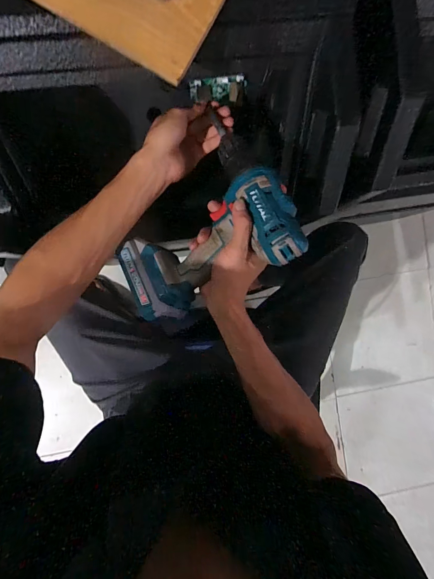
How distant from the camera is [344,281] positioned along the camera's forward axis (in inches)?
23.02

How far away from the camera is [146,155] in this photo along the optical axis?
37.3cm

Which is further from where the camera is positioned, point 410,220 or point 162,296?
point 410,220

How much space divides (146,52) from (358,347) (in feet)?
3.538

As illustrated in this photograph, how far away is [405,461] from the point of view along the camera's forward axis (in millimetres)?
1164

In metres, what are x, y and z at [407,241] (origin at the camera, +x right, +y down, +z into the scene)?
(0.666, -0.166, 1.098)

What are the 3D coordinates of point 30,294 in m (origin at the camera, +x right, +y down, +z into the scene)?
(-0.195, 0.005, 0.328)

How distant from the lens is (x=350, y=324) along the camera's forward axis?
1115 mm

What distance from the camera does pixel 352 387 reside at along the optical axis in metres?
1.114

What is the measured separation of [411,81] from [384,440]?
3.683ft

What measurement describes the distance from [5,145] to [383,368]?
1.209 metres

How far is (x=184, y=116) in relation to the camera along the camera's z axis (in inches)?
15.65

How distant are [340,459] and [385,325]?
0.499 m

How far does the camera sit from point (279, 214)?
0.342m

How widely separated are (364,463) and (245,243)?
113.9 centimetres

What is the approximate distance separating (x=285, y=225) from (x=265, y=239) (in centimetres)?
2.6

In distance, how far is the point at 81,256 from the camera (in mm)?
354

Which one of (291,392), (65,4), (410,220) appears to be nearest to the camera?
(65,4)

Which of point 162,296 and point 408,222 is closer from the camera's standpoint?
point 162,296

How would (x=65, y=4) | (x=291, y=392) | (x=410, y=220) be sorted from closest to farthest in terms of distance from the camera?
(x=65, y=4)
(x=291, y=392)
(x=410, y=220)

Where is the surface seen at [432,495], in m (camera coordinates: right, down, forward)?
(0.816, 0.781, 1.190)

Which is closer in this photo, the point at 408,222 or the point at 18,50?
the point at 18,50

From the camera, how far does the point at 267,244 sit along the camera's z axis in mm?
345
